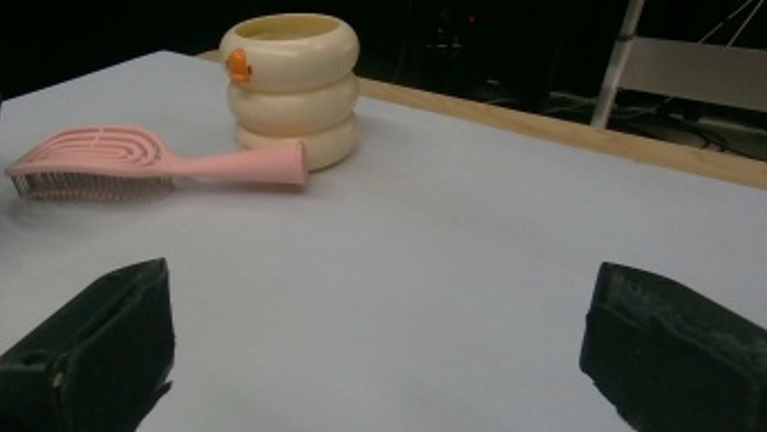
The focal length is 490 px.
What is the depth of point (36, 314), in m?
0.269
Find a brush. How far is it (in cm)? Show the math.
Position in the image: (112, 160)
Edge pixels: (16, 163), (305, 163)
Size in the image = 305 - 16 = 289 px
Actual size ≈ 20.7 cm
Depth = focal length * actual size / size in the image = 490 * 20.7 / 289 = 35.1 cm
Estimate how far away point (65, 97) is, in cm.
54.4
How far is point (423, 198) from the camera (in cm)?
34.4
